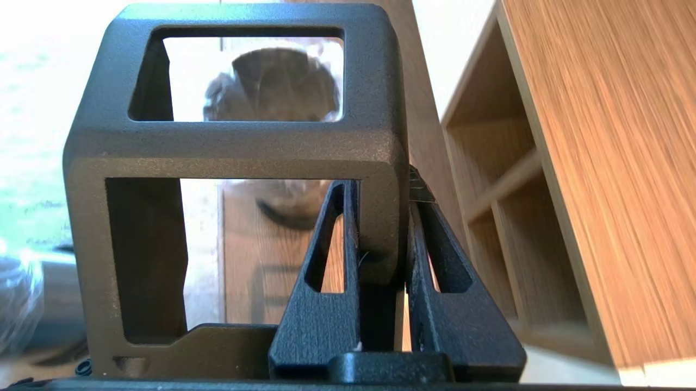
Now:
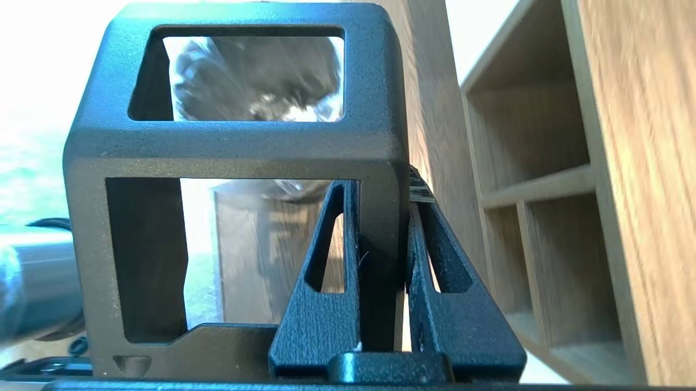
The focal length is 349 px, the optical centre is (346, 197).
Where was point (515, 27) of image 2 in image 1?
[474, 62]
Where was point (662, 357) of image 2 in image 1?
[610, 294]
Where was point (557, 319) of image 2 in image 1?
[537, 304]
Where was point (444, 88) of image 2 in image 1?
[429, 130]
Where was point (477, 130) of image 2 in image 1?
[456, 157]
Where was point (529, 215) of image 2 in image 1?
[502, 213]
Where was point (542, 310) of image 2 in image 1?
[523, 297]
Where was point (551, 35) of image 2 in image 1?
[504, 69]
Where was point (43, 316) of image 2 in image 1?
[55, 332]
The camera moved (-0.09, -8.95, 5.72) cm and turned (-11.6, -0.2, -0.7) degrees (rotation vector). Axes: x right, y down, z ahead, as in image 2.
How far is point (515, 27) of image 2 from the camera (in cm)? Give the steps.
Same point in image 1: (474, 62)
Lens distortion: small
With the camera's turn undone = (474, 62) rotated by (11.6, 0.2, 0.7) degrees = (492, -26)
Disparity in y = -26 − 27 = -53 px
Pixels from centre = -26 − 197 = -223 px
Depth = (focal length × move down − pixels from centre × move ahead) / disparity = (349 × (-8.95) − (-223) × 5.72) / (-53) = (-3123.55 − (-1275.56)) / (-53) = -1847.99 / (-53) = 34.9 cm
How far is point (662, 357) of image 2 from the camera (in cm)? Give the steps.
Same point in image 1: (610, 294)
Lens distortion: small
With the camera's turn undone = (610, 294) rotated by (11.6, 0.2, 0.7) degrees = (602, 224)
Disparity in y = 224 − 357 = -133 px
Pixels from centre = 224 − 197 = 27 px
Depth = (focal length × move down − pixels from centre × move ahead) / disparity = (349 × (-8.95) − 27 × 5.72) / (-133) = (-3123.55 − 154.44) / (-133) = -3277.99 / (-133) = 24.6 cm
